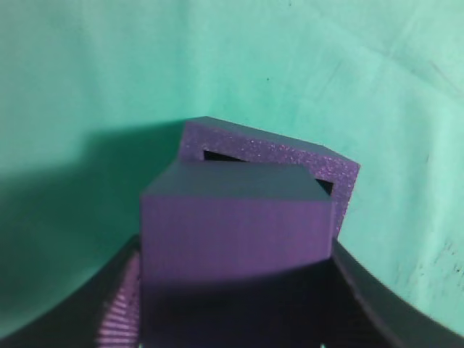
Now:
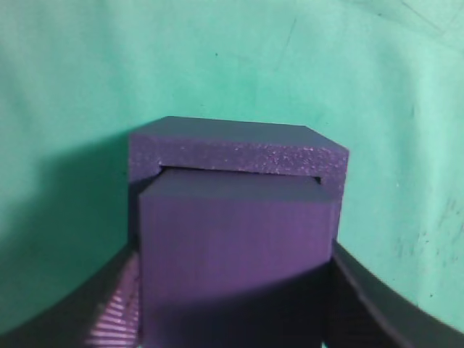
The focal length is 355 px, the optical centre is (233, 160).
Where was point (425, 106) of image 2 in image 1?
[438, 155]
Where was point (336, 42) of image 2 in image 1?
[371, 87]
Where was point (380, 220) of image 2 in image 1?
[383, 247]
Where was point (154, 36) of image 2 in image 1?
[220, 55]
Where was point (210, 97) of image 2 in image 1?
[256, 114]
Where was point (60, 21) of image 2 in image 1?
[144, 28]
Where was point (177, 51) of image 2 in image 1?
[236, 70]
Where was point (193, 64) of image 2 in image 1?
[247, 83]
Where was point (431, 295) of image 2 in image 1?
hidden
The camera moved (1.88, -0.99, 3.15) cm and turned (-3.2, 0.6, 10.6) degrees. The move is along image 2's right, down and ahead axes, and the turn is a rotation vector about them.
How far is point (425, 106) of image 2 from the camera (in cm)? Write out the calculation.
Match in image 1: (438, 155)
Lens distortion: small
With the camera's turn undone = (438, 155) rotated by (3.2, -0.6, -10.6) degrees = (428, 98)
Disparity in y = 98 - 106 = -8 px, too small to triangulate
Estimated depth ~ 21.0 cm
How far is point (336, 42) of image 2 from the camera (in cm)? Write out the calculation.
Match in image 1: (371, 87)
Lens distortion: small
With the camera's turn undone = (371, 87) rotated by (3.2, -0.6, -10.6) degrees = (351, 42)
Disparity in x = 351 - 336 = 15 px
Pixels from centre = 351 - 233 = 118 px
Depth = (focal length * move right - pixels from centre * move ahead) / disparity = (355 * 1.88 - 118 * 3.15) / 15 = (667.4 - 371.7) / 15 = 295.7 / 15 = 19.7 cm
